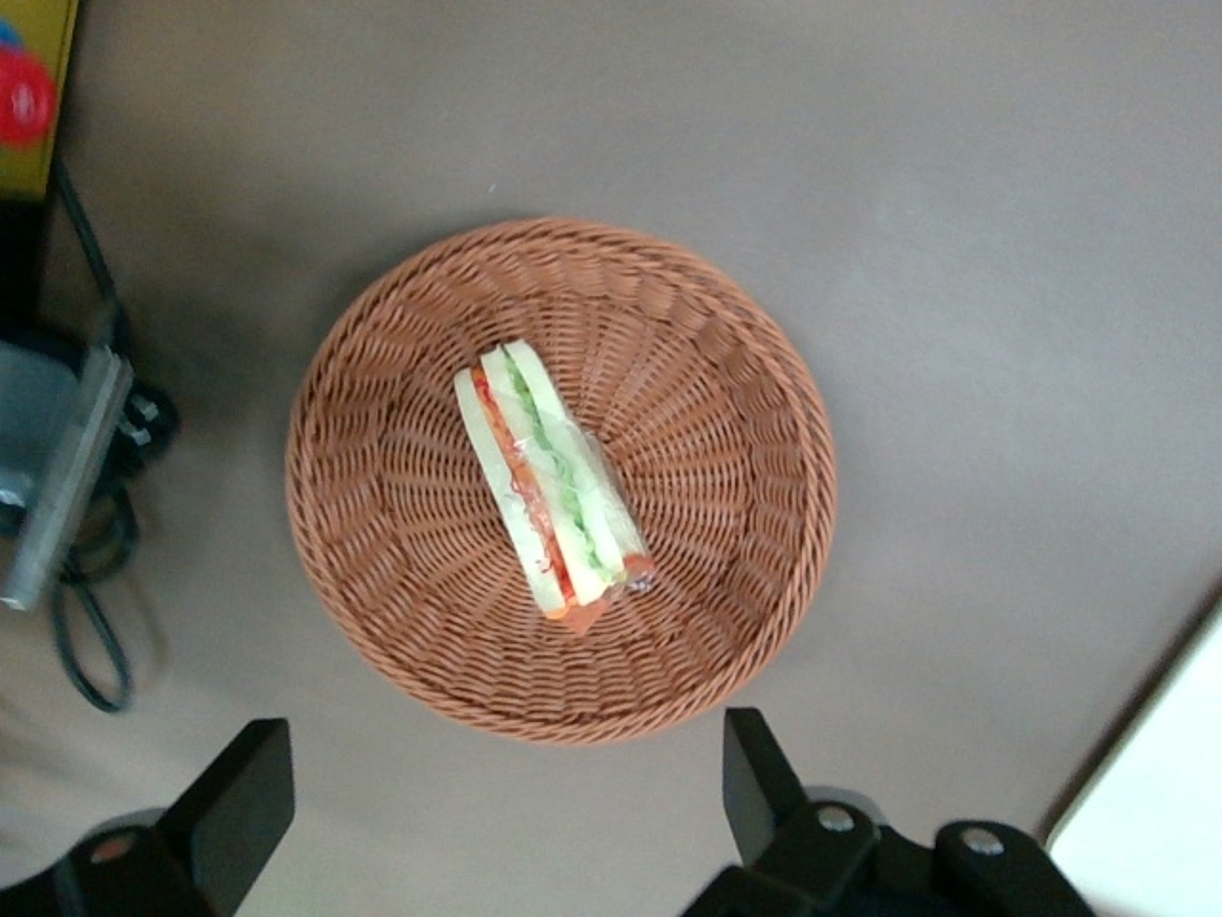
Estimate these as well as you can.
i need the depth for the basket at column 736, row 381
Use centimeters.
Roughly 40.5 centimeters.
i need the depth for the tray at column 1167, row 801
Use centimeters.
Roughly 49.3 centimeters.
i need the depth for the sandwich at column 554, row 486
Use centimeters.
Roughly 34.7 centimeters.
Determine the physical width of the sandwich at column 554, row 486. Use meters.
I'd put it at 0.055 meters.
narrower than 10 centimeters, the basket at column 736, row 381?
nope
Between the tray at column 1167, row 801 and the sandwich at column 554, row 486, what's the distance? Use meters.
Just about 0.475 meters.
